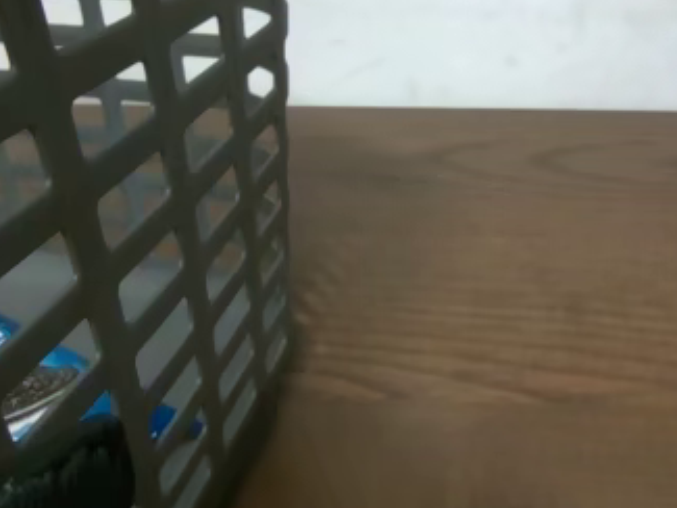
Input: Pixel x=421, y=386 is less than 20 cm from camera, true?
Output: no
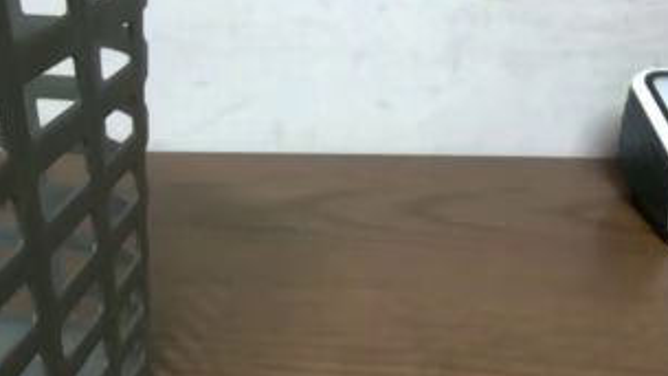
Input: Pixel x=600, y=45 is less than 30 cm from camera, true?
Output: no
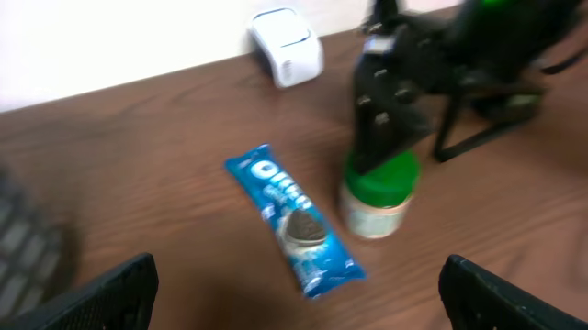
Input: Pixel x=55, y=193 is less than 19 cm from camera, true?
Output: no
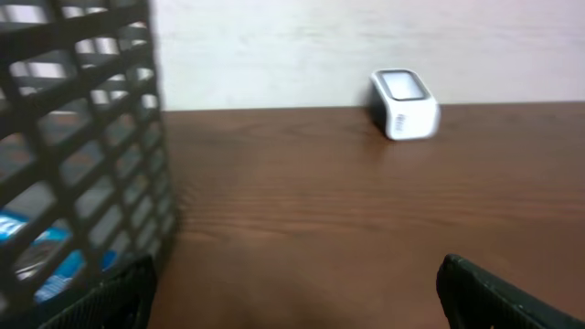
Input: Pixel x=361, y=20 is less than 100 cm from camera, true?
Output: yes
